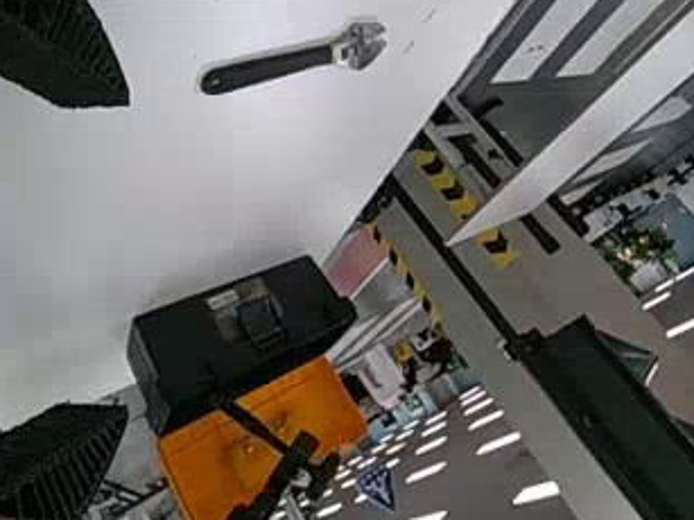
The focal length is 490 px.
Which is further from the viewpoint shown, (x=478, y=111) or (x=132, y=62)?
(x=478, y=111)

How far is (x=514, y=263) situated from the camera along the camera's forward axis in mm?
2806

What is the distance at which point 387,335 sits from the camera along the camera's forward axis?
9.089m

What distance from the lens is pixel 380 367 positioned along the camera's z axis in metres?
9.699

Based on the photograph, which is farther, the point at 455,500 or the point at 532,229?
the point at 455,500

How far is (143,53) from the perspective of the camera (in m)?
0.343

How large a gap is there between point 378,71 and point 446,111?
2115 millimetres

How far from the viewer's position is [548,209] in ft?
9.538

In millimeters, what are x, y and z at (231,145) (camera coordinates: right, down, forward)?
(-119, -118, 497)

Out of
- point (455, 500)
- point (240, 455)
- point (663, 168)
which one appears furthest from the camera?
point (663, 168)

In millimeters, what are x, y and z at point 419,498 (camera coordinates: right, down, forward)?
(1000, 3349, 6957)

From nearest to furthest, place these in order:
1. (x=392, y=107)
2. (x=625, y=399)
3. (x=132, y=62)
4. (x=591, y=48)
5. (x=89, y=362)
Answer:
(x=132, y=62) < (x=392, y=107) < (x=89, y=362) < (x=625, y=399) < (x=591, y=48)

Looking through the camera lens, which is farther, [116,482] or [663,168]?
[663,168]

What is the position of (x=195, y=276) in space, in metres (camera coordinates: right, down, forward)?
(-0.222, 0.025, 0.705)

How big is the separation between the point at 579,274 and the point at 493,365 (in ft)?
2.312

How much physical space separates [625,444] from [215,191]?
177.4 cm

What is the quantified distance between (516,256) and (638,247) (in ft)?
27.995

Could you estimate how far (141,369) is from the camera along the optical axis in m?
0.730

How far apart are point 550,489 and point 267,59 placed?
5.997 metres

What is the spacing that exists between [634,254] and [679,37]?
10028mm

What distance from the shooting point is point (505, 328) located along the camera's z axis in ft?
6.075

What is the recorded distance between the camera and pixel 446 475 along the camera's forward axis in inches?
282.61

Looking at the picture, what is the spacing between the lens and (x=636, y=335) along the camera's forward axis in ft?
9.340
